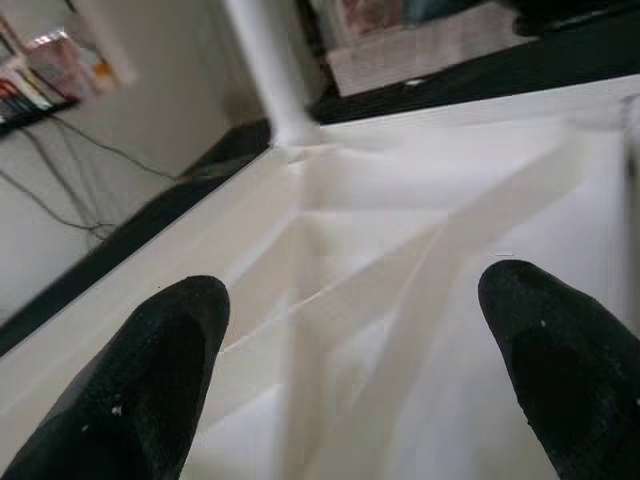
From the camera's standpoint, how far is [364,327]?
211mm

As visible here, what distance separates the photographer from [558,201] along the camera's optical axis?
222mm

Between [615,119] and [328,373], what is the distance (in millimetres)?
226

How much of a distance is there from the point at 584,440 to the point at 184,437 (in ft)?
0.225

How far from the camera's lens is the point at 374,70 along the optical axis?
40.52 inches

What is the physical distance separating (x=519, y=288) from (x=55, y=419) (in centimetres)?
8.5

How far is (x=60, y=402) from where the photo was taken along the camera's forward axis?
0.197 feet

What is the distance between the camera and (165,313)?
0.240ft

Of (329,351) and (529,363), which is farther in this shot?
(329,351)

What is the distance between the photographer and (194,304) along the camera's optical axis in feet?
0.267

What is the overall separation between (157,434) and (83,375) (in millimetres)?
15

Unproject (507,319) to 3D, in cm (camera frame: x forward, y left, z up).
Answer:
(8.8, -4.1, -1.8)

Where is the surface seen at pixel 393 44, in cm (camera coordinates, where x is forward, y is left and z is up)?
(99.8, -18.0, 47.2)

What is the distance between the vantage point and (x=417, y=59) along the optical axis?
99.8 cm

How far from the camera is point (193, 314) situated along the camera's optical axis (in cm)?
7.9

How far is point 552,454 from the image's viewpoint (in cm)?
7.4

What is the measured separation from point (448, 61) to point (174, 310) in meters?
1.068

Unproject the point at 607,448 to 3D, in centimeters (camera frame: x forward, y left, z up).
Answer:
(6.1, -4.4, -3.2)
